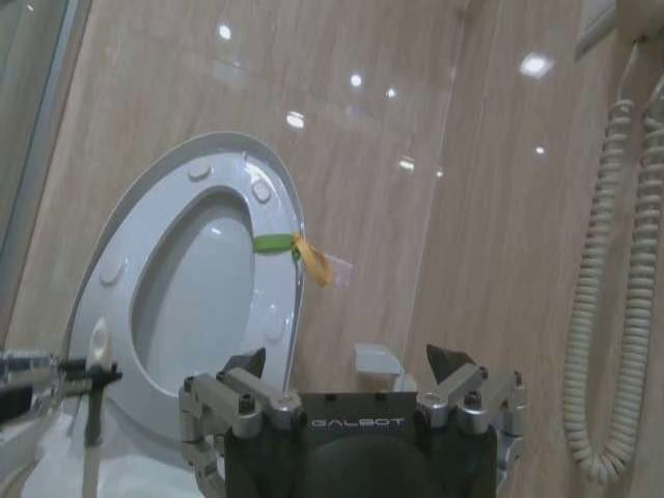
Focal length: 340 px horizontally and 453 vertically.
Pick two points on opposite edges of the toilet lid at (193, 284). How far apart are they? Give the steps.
Actual size ≈ 37.1 cm
Opposite edges: (88, 269), (300, 301)
Apparent size = √((300 - 88)² + (301 - 269)²) = 214 px
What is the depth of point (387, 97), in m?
0.997
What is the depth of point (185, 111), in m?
0.959
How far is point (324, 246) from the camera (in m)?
0.972
